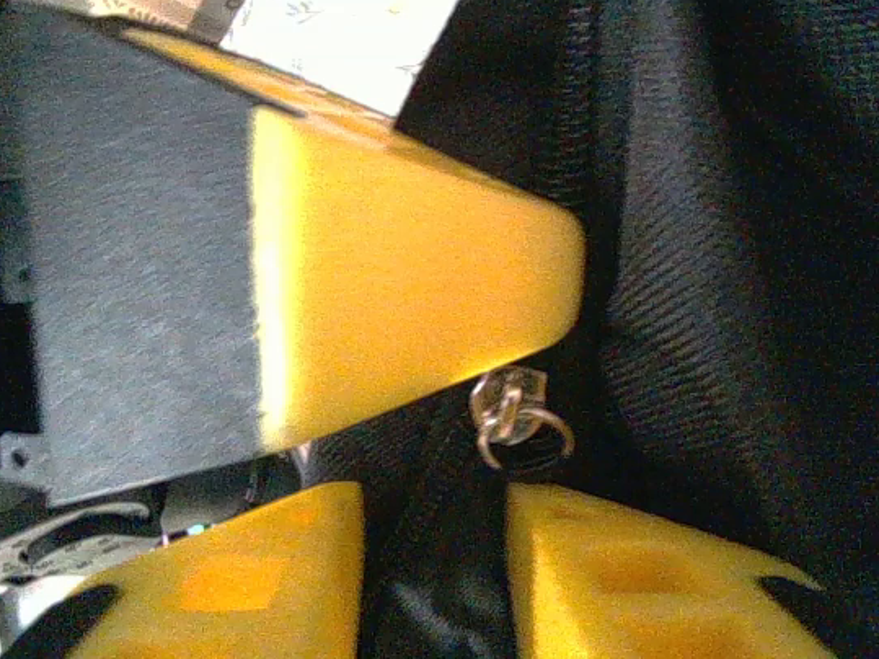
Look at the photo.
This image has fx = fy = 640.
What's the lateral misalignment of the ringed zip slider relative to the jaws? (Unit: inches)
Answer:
Right 0.3in.
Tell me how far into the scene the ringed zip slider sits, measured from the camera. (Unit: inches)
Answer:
Around 3.1in.
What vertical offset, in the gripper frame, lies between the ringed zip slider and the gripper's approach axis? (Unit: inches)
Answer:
Up 0.9in.
